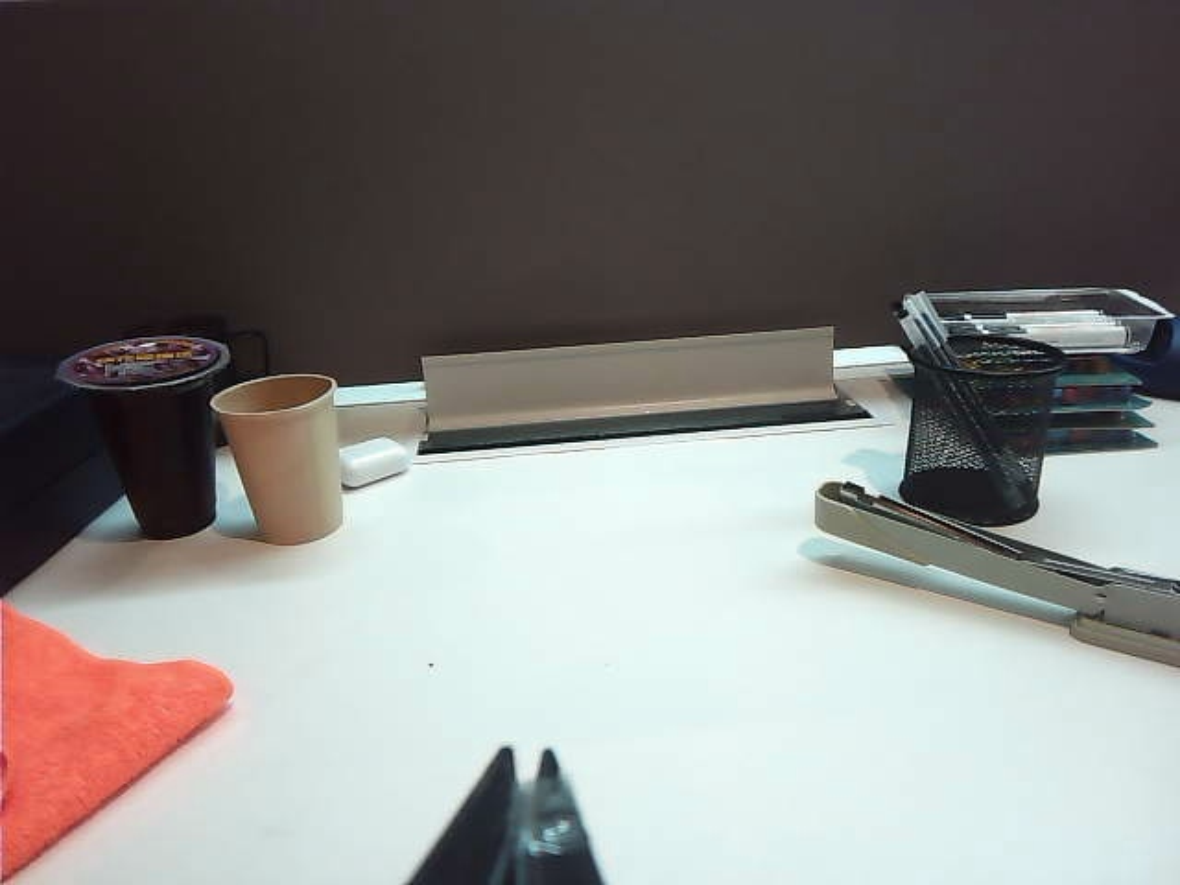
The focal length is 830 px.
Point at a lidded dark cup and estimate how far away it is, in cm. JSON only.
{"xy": [153, 436], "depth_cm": 50.4}
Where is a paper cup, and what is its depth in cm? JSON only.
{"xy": [281, 456], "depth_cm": 50.1}
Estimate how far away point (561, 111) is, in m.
0.68
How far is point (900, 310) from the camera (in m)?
0.53
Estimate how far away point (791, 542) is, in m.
0.50
